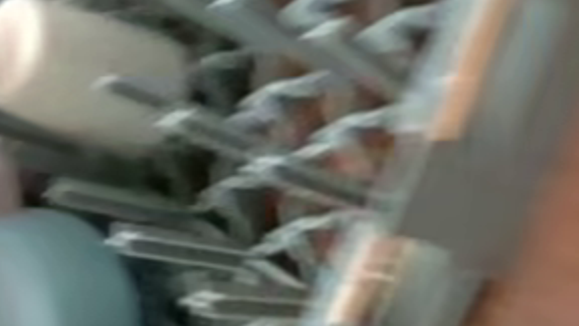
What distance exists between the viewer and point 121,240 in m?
0.28

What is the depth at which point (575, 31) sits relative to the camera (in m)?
0.24

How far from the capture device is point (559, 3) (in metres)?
0.22

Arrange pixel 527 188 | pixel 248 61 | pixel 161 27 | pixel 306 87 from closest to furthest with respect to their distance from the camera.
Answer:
pixel 527 188, pixel 306 87, pixel 248 61, pixel 161 27

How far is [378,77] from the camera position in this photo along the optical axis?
12.14 inches

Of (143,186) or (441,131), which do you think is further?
(143,186)

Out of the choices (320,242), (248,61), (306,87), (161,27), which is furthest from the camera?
(161,27)

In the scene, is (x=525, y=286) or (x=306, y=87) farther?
(x=306, y=87)

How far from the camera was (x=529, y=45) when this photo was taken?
21.7 centimetres

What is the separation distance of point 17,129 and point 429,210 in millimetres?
300

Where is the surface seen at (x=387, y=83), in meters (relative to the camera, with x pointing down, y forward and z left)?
(-0.038, 0.307, -0.047)

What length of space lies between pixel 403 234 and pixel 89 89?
19.4 centimetres

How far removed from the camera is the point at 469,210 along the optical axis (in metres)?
0.23

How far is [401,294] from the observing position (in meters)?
0.21

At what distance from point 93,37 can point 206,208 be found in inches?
3.95

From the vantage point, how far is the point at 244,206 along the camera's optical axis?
33.9cm

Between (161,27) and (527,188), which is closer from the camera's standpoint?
(527,188)

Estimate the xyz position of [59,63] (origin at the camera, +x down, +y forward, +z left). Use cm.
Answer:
(-4.6, 32.3, 10.5)

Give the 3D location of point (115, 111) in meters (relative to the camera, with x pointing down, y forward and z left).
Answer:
(-0.026, 0.346, 0.086)

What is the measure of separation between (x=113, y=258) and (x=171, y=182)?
0.189 feet

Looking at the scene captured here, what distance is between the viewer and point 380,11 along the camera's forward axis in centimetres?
32.5

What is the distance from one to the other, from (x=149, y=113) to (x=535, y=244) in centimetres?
20.8

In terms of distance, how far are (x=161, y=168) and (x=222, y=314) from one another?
150 millimetres
